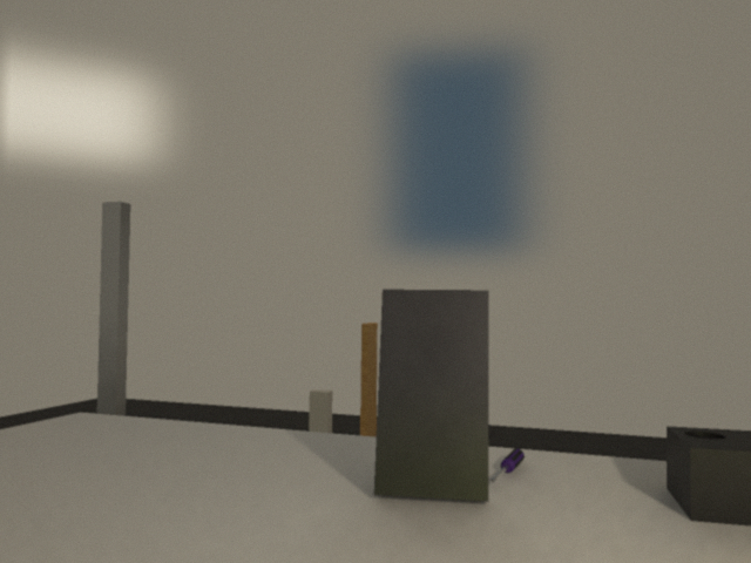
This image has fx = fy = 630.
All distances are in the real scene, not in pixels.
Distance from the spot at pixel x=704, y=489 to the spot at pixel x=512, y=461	10 inches
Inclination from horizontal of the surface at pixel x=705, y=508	90 degrees
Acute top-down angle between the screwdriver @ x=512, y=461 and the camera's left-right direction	65 degrees
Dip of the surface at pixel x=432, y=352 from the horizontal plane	77 degrees
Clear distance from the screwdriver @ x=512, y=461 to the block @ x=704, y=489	7 inches
